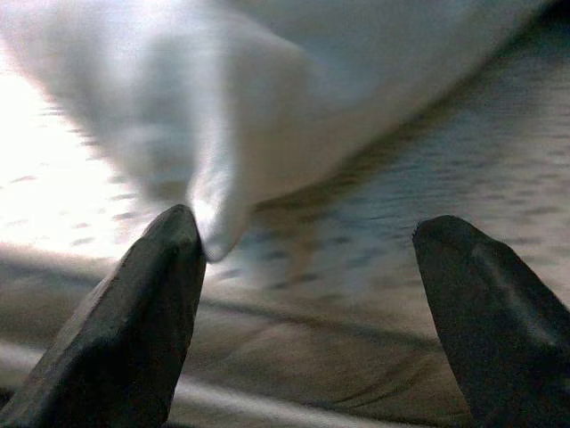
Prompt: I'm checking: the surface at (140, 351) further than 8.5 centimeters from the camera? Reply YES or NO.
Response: NO

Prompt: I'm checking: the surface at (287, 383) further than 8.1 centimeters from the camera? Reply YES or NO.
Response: YES

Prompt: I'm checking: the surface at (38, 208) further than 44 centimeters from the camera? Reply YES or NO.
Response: NO

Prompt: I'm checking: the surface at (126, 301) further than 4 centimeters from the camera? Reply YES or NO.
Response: YES

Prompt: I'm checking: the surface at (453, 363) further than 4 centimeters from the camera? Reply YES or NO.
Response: YES

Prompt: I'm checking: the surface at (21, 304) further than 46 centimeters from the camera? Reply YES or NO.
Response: NO

